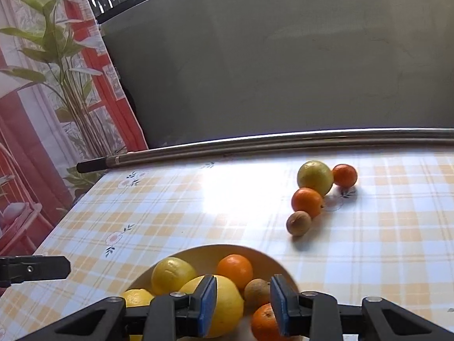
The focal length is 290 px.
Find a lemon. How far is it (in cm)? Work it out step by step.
Location: (316, 176)
Opposite edges: (299, 169), (333, 183)
Apparent span = √((333 - 299)² + (183 - 169)²) = 37 px
True span ≈ 4.6 cm
Depth = focal length × true span / apparent span = 290 × 4.6 / 37 = 36.1 cm
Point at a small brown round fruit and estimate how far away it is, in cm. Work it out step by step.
Location: (298, 223)
Opposite edges: (289, 232), (308, 214)
Apparent span = √((308 - 289)² + (232 - 214)²) = 26 px
True span ≈ 3.0 cm
Depth = focal length × true span / apparent span = 290 × 3.0 / 26 = 33.5 cm
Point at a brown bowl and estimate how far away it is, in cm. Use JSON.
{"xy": [205, 259], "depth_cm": 31.5}
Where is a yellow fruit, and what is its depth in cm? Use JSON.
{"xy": [172, 271], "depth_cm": 27.4}
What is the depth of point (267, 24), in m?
1.19
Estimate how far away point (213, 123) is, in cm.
164.1
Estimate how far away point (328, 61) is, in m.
1.22
